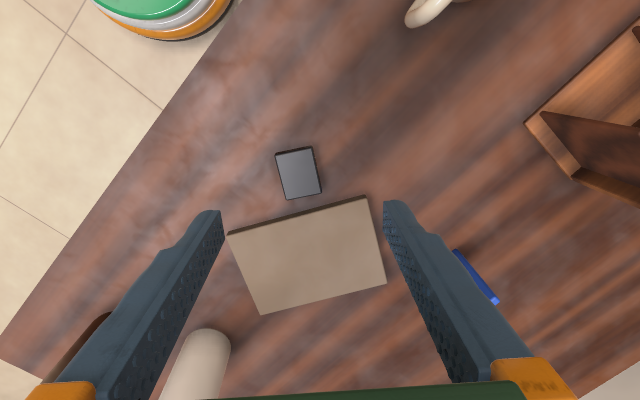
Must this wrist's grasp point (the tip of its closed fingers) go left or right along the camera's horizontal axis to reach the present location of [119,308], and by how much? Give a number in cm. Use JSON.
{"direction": "left", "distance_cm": 5.0}

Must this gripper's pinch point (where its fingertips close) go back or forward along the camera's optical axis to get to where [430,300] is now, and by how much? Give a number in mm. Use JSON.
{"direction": "back", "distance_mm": 66}

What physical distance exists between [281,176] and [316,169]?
0.105ft

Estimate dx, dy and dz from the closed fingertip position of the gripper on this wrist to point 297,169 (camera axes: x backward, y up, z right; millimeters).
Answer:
(-127, 37, -12)

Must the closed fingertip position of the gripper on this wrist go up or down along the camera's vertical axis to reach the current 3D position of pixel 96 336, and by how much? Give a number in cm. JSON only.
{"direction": "down", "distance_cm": 2.6}

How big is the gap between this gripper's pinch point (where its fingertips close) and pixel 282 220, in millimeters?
147

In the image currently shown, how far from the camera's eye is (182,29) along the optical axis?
2.796 ft

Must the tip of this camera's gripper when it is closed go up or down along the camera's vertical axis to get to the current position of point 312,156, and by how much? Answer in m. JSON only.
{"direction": "up", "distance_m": 0.048}

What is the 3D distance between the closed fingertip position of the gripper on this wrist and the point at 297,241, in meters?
0.155

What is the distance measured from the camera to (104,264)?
335 millimetres

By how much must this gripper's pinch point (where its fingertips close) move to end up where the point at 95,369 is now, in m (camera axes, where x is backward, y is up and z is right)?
(0.092, -0.029, -0.043)

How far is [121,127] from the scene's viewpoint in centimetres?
104.3

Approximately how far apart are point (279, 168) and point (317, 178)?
0.115 feet

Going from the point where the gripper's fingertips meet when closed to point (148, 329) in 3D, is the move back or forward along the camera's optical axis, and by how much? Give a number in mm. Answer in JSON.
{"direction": "back", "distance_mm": 78}

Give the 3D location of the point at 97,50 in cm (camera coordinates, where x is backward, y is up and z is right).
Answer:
(-96.1, 43.5, -64.7)

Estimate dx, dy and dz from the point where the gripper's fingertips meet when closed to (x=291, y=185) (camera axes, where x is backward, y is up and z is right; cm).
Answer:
(-13.3, 2.3, -1.7)

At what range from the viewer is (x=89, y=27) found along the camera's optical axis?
938 mm

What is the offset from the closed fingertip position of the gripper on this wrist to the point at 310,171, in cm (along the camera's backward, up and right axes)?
(-12.8, 3.6, 0.0)

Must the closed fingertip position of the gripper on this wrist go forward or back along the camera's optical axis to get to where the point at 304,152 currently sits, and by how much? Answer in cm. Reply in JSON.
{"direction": "forward", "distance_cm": 12.2}

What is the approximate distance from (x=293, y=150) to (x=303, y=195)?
0.043 meters
